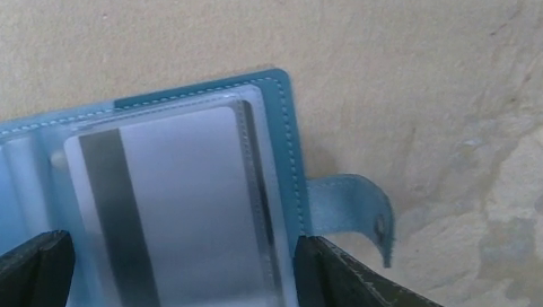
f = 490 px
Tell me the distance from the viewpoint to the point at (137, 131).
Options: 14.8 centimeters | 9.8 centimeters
14.8 centimeters
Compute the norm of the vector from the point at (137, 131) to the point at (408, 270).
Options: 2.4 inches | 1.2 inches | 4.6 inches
4.6 inches
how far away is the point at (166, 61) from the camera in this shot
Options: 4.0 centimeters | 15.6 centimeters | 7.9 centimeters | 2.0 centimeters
15.6 centimeters
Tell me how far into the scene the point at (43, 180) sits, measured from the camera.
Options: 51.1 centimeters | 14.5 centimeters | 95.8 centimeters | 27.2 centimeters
14.5 centimeters
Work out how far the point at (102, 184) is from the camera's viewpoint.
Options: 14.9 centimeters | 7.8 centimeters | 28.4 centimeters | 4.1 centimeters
14.9 centimeters
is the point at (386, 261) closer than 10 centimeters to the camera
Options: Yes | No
No
